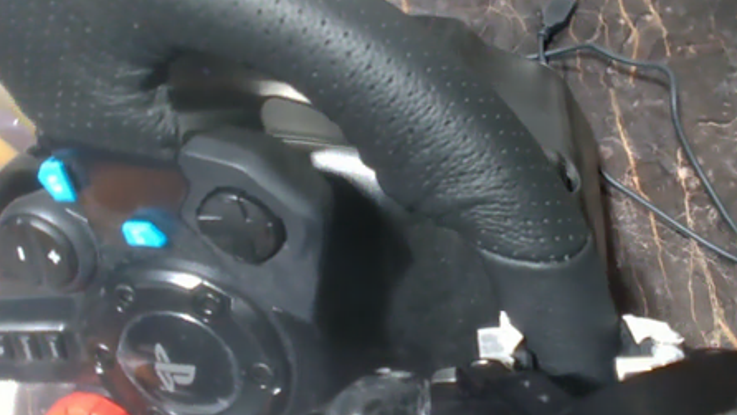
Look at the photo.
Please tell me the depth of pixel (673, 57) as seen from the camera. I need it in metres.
Roughly 0.426 metres.
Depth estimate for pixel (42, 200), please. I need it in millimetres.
Roughly 234 millimetres.
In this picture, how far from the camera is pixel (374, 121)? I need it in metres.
0.169 metres, roughly.
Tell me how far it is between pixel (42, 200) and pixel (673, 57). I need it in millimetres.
I'd say 347 millimetres.
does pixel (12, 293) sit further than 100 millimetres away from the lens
Yes.
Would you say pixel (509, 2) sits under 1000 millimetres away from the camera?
Yes.
